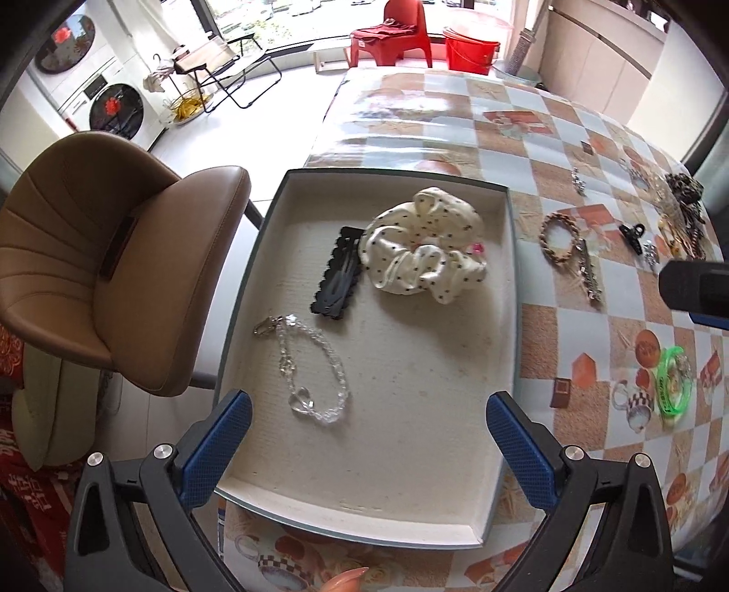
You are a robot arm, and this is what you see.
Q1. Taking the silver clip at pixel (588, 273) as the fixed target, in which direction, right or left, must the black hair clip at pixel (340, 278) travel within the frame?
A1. right

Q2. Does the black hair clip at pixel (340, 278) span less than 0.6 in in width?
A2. No.

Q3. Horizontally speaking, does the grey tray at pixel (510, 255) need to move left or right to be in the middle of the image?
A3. left

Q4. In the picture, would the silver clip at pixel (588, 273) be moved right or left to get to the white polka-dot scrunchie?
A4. left

